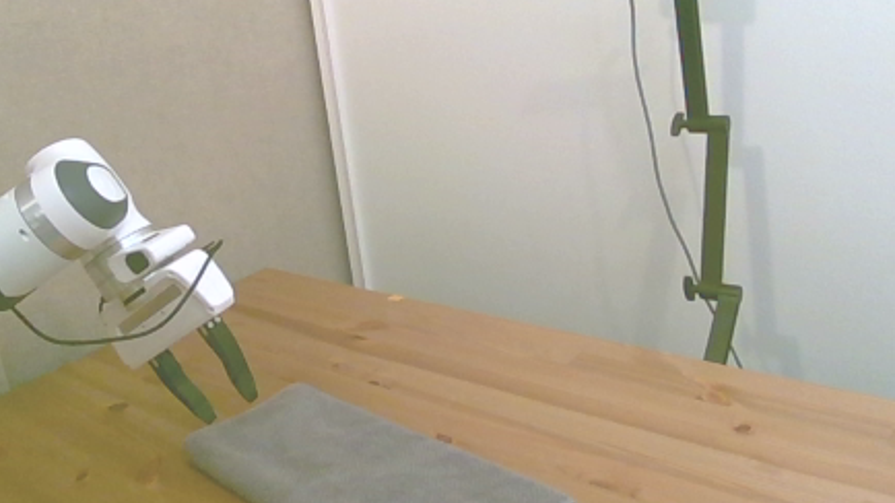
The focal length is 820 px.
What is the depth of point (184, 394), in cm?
93.4
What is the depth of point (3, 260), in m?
0.785
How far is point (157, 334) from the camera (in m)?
0.908
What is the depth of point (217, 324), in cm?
87.7
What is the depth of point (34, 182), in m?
0.794
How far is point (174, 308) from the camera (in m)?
0.877
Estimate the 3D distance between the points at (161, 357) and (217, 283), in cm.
14.4
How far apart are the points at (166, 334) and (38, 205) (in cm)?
20.9
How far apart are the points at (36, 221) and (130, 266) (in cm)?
11.6
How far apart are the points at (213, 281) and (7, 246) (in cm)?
20.1
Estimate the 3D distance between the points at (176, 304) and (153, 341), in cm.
7.4
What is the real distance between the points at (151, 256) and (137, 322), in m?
0.121
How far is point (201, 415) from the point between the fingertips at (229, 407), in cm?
4.2
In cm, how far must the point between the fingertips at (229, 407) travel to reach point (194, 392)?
5.2
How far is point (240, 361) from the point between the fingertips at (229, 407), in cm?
6.6
